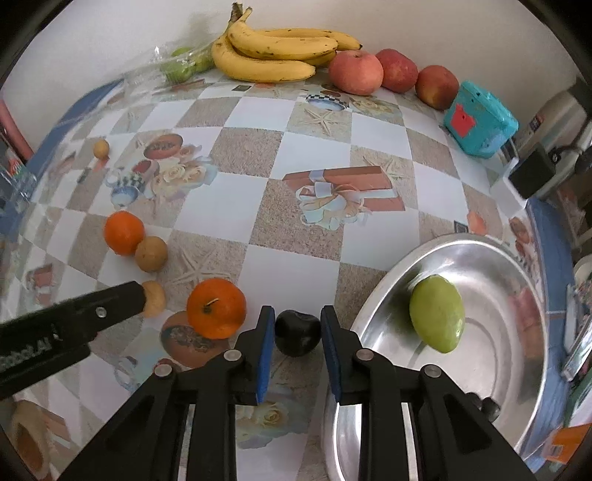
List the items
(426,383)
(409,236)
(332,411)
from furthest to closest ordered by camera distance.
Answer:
(409,236) > (332,411) > (426,383)

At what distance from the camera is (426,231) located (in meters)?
0.167

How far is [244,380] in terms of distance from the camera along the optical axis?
6.9cm

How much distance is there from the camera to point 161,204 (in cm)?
16.9

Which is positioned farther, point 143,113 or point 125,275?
point 143,113

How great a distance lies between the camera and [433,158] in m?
0.199

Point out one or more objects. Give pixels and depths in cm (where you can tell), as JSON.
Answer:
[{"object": "dark plum", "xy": [298, 333], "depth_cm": 11.5}, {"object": "metal bowl", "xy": [518, 370]}]

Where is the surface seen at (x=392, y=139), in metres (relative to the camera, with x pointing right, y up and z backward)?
(0.104, 0.122, -0.203)

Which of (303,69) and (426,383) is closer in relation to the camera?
(426,383)

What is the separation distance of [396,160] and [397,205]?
0.183ft

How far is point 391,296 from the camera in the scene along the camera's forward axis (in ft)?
0.404

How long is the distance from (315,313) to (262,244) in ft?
0.195

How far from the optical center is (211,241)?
6.21 inches

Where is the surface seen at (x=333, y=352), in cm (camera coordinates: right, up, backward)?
(1.5, -3.8, -8.3)

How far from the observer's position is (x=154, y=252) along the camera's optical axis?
133 millimetres

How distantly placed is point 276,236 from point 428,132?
0.773 ft

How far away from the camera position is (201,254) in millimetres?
154

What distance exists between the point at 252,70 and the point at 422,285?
1.004ft
